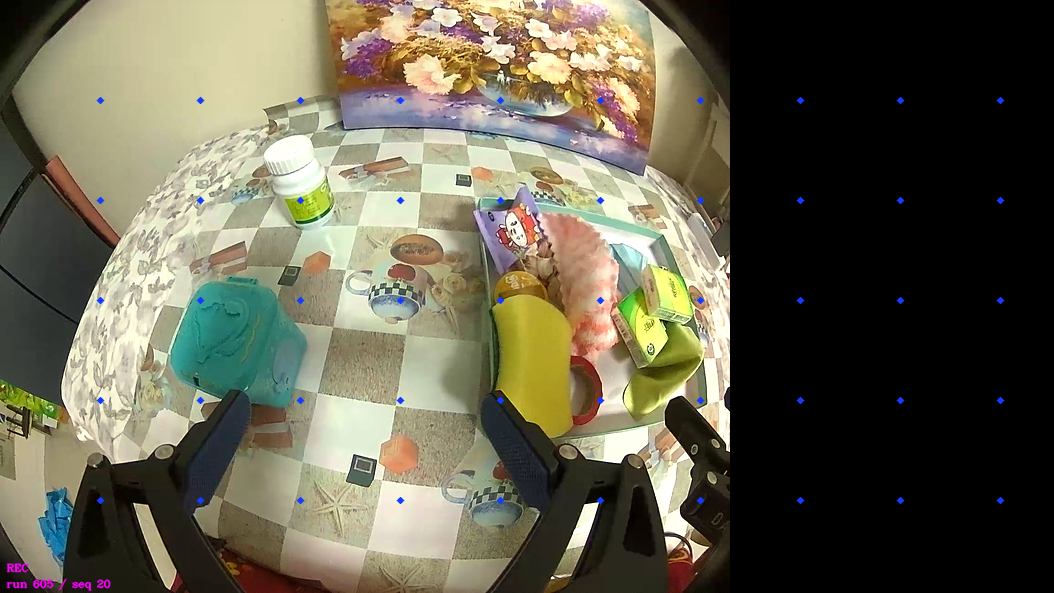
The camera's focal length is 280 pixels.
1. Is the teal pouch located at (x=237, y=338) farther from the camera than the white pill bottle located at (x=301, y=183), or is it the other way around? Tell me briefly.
Probably the white pill bottle.
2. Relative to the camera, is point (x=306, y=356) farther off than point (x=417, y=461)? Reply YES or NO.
YES
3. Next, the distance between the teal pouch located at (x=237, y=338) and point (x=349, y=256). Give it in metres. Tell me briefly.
Estimated: 0.158 m.
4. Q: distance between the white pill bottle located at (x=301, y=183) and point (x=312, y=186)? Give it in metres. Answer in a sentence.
It's about 0.013 m.
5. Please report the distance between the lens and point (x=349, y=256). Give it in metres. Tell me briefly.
0.287 m.
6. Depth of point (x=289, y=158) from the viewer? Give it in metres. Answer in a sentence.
It's about 0.226 m away.
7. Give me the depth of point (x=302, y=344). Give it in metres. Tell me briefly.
About 0.238 m.
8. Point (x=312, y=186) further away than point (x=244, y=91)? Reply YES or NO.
NO
